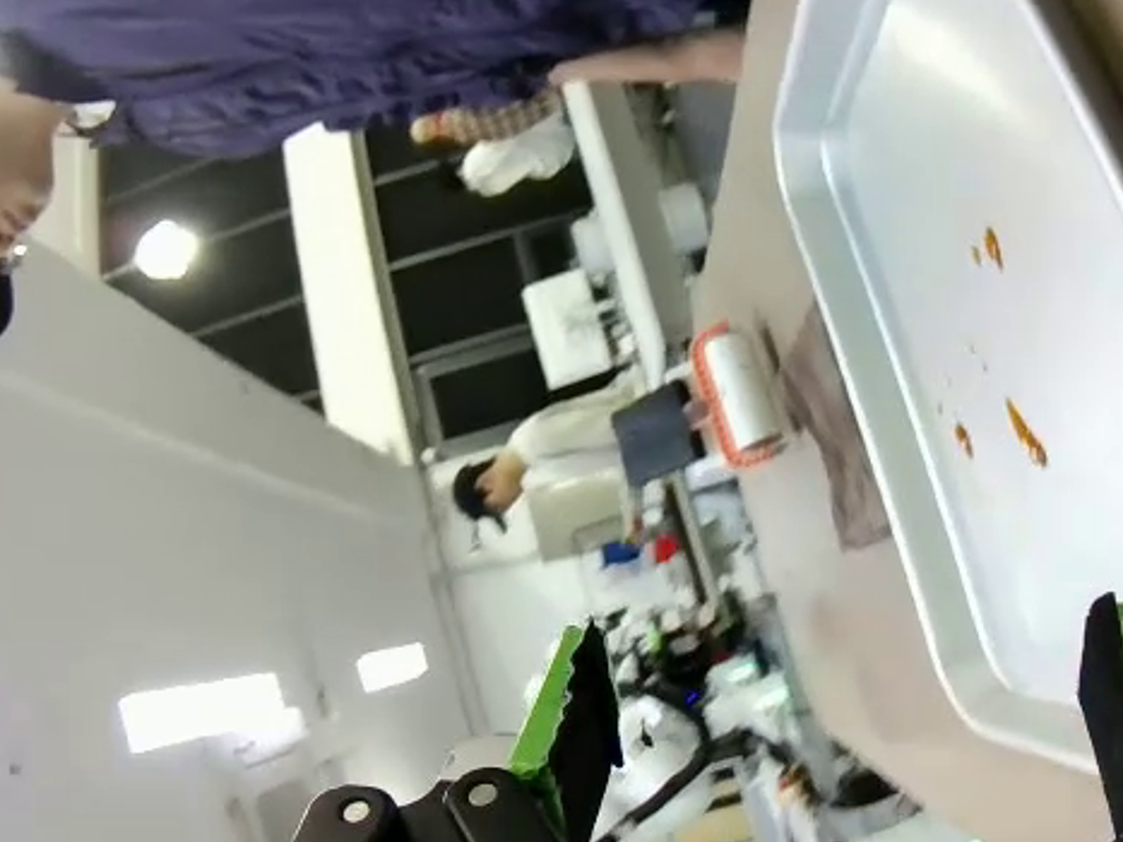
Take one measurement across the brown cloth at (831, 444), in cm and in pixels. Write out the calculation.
True size: about 16.6 cm
Edge pixels: (796, 338), (865, 544)
Size in pixels = sqrt((865 - 796)^2 + (544 - 338)^2) = 217 px
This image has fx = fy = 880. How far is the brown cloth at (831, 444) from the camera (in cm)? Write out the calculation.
Depth = focal length * true size / size in pixels = 880 * 16.6 / 217 = 67.3 cm
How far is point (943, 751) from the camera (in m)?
0.58
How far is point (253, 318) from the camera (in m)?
5.09
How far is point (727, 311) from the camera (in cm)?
97.4
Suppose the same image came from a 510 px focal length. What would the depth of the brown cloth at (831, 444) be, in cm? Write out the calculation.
Depth = focal length * true size / size in pixels = 510 * 16.6 / 217 = 39.0 cm
